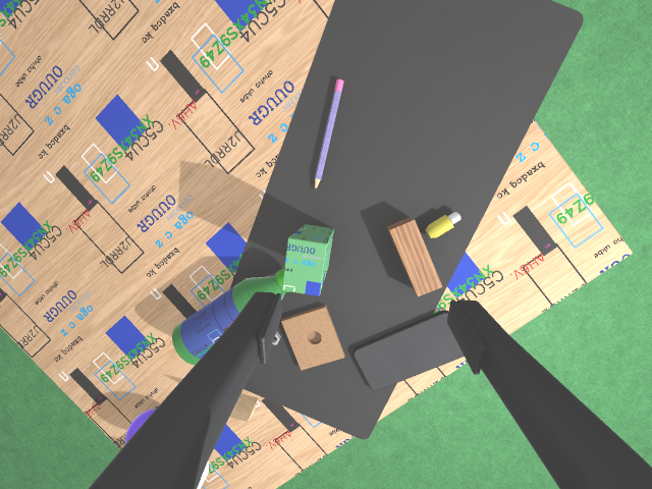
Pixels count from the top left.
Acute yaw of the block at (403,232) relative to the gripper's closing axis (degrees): 64
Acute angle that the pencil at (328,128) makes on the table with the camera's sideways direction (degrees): 76
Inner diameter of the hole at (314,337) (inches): 0.8
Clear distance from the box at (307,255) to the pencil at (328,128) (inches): 1.8
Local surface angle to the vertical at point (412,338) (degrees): 90
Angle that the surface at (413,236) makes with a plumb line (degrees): 90
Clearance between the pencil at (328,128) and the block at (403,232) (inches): 4.1
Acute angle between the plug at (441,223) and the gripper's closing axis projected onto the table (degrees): 35
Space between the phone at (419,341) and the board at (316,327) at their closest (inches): 0.5
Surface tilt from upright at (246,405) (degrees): 0
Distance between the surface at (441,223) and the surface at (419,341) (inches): 6.5
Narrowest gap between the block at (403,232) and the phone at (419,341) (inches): 1.7
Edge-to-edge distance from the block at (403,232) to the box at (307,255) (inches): 2.7
